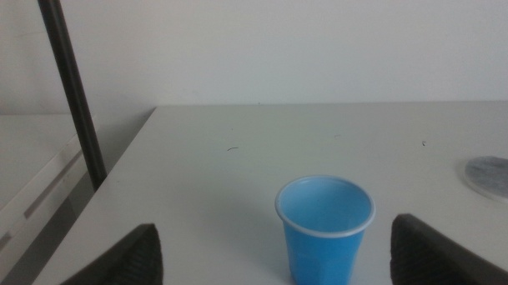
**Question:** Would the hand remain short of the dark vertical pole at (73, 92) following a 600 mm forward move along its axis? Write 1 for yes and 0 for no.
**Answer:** 0

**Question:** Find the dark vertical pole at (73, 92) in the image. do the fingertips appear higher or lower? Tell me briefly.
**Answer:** The fingertips are lower in the image.

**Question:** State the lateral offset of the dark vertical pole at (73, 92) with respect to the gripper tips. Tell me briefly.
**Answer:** Approximately 218 mm left.

